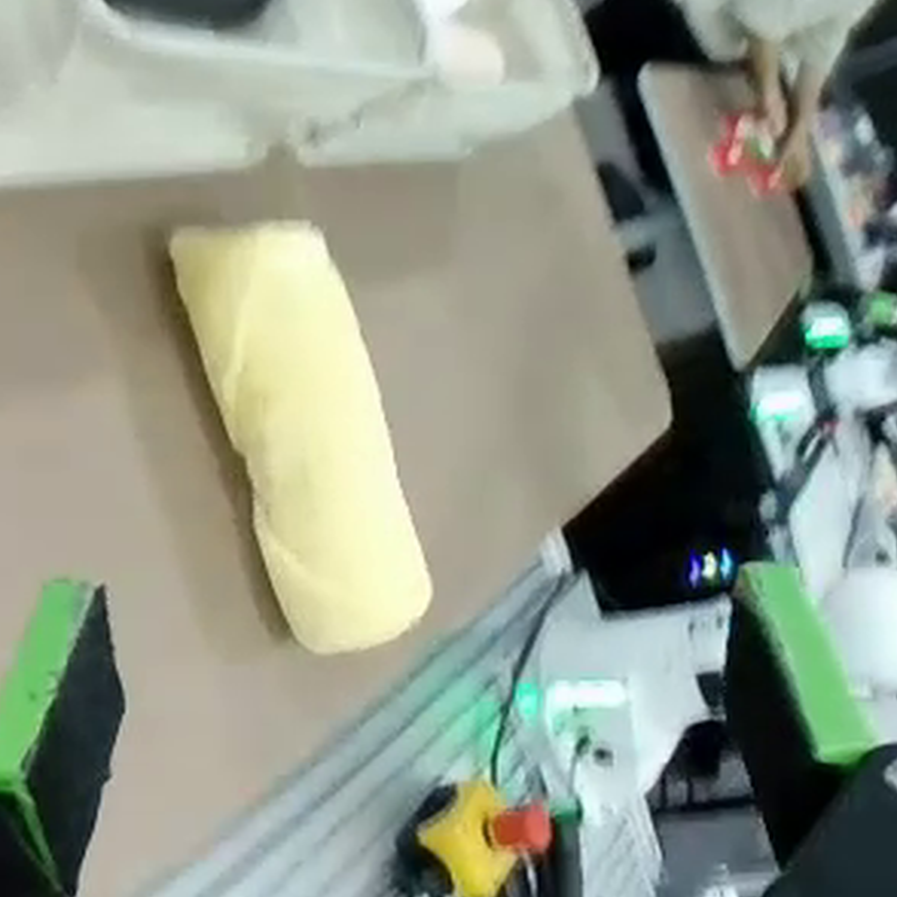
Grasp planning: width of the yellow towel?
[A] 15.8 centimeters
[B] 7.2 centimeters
B
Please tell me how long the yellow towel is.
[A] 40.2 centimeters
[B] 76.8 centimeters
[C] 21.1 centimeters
C
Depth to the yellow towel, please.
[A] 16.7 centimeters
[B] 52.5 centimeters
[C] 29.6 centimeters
B
